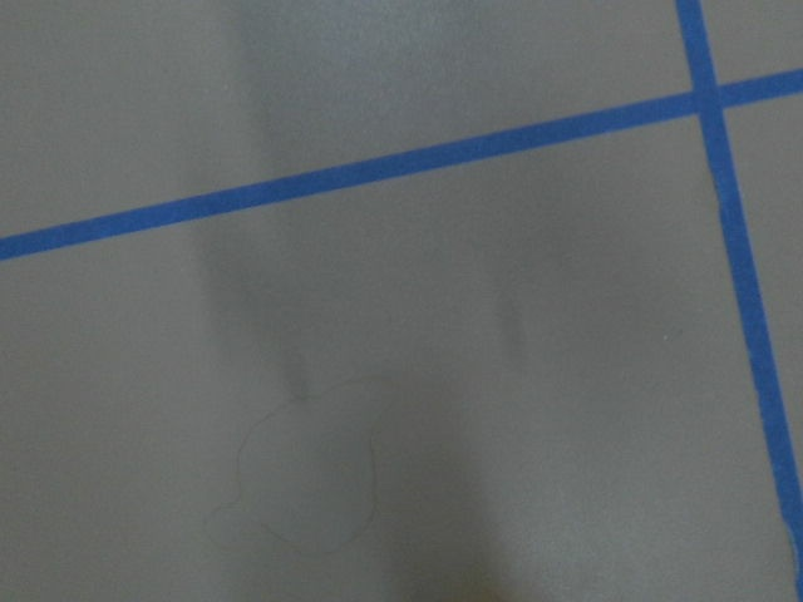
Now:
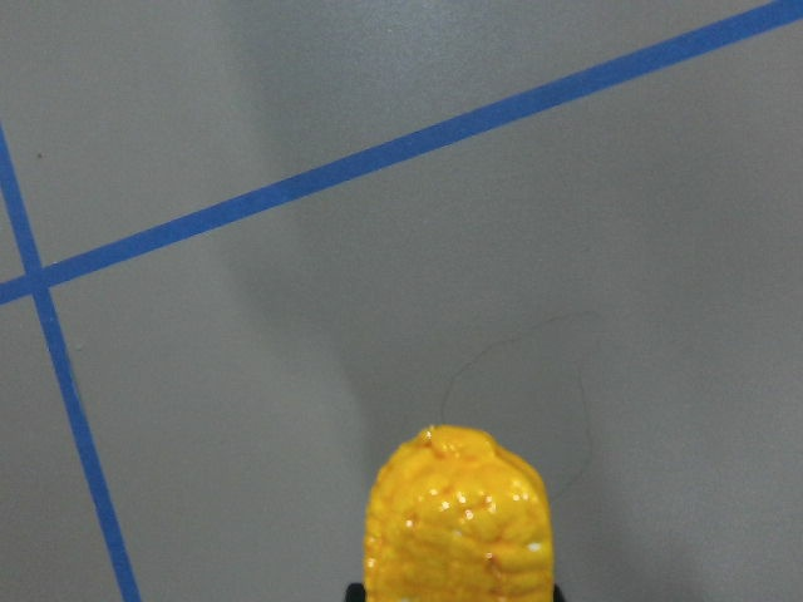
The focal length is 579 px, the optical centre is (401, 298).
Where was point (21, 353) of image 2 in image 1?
out of view
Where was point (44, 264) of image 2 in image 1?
out of view
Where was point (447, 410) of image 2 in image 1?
[234, 449]
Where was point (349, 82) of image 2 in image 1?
[174, 107]
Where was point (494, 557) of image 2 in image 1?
out of view
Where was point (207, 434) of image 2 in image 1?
out of view
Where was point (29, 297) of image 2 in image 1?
out of view
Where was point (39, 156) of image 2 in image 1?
out of view
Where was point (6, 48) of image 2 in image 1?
out of view
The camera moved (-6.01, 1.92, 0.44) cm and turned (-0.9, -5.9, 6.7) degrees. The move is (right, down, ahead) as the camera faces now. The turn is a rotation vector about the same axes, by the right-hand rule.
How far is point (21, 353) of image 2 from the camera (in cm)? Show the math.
Match in image 1: out of view, so can't triangulate
Estimated depth ~ 28.9 cm
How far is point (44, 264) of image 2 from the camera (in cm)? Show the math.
Match in image 1: out of view, so can't triangulate
Estimated depth ~ 28.4 cm
